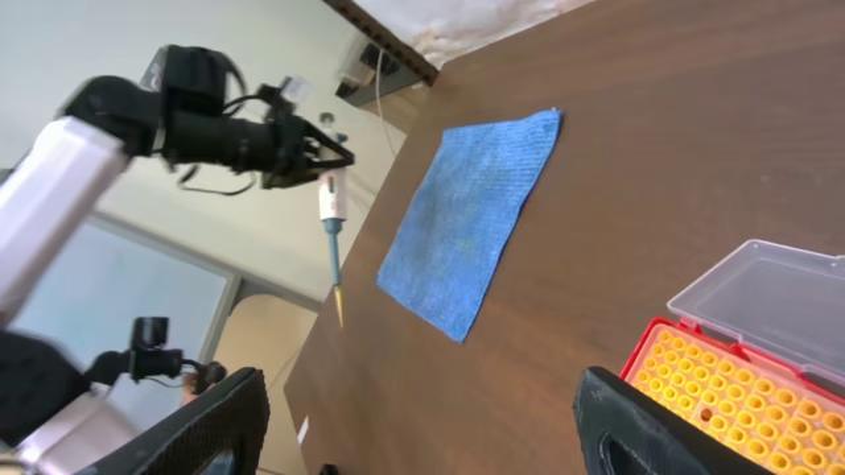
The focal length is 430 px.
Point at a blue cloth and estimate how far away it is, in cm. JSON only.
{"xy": [441, 261], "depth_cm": 61.3}
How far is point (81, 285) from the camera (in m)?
1.433
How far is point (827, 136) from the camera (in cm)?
28.6
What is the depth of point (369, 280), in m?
0.802
